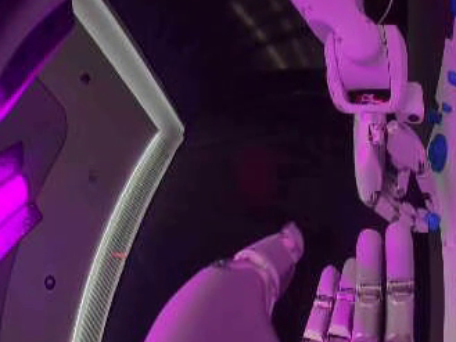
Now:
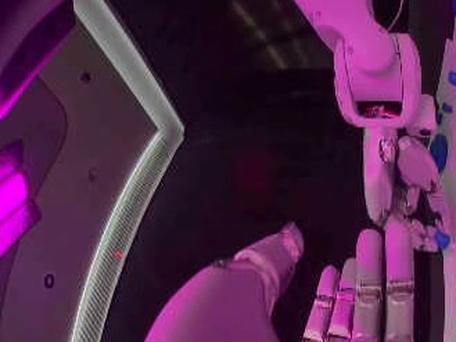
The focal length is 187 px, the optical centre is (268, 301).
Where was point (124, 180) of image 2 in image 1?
[124, 181]
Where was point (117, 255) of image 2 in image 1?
[117, 256]
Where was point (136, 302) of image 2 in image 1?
[136, 303]
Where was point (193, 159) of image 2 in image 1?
[193, 160]
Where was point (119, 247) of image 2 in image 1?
[120, 248]
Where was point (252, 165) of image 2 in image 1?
[252, 165]
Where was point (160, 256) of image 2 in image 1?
[160, 257]
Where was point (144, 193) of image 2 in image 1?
[144, 193]
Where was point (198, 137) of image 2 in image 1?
[198, 138]
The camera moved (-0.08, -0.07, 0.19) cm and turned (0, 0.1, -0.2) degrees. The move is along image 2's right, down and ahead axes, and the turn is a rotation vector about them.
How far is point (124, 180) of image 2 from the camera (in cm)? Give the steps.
Match in image 1: (124, 181)
Lens distortion: too large to triangulate
Depth by eye: about 106.5 cm
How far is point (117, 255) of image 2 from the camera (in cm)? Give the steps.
Match in image 1: (117, 256)
Lens distortion: too large to triangulate
Depth by eye: about 104.0 cm
